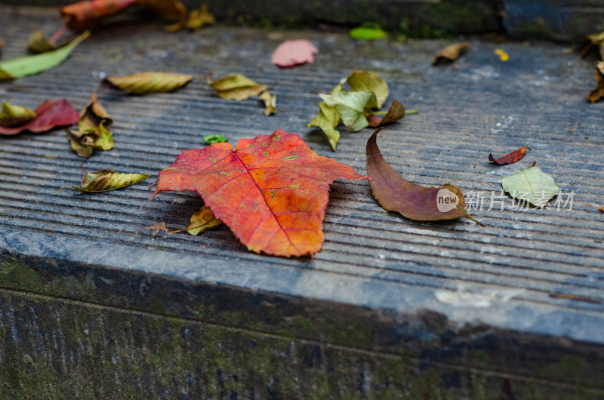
[request] If I drew a straight line from the pale green leaf at (106, 180) to the brown leaf fragment at (411, 192), how long would it be, in centimeters? Leave out the unit.
[reply] 18.2
[request] Are the camera and the fallen leaf at (261, 190) separated by more than 60 centimetres?
[reply] no
[request] From this vantage point, how far off is the brown leaf fragment at (411, 192), in centimeters? Leave out the unit.
[reply] 45.0
[request] the depth at the pale green leaf at (106, 180), in centimeters? Leave out the unit.
[reply] 47.7
